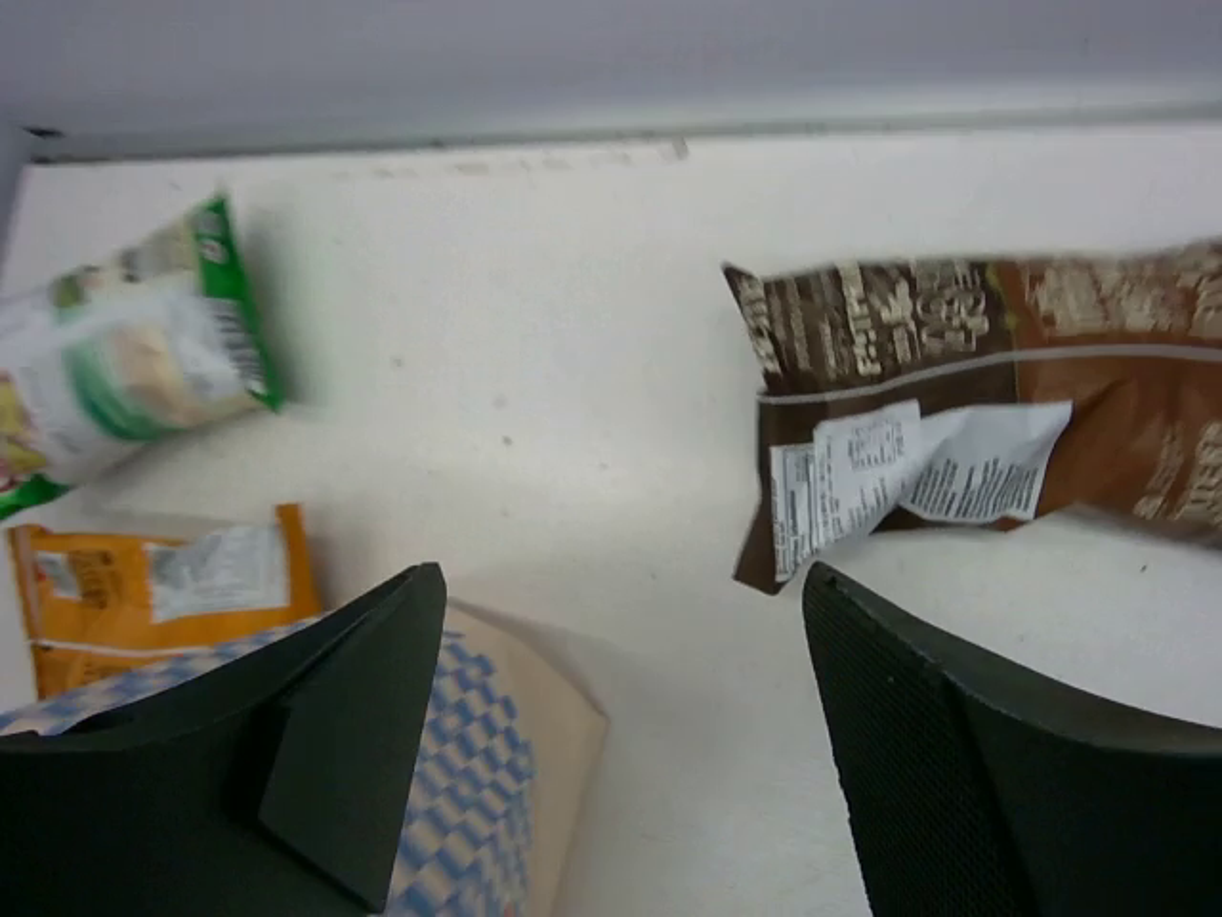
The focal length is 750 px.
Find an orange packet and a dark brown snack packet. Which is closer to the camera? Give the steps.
Orange packet: at (111, 602), depth ≈ 51.9 cm
Dark brown snack packet: at (995, 392), depth ≈ 29.8 cm
Comparison: 29.8 < 51.9
Closer: dark brown snack packet
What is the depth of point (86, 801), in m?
0.052
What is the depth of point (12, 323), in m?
0.491
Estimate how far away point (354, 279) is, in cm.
52.8
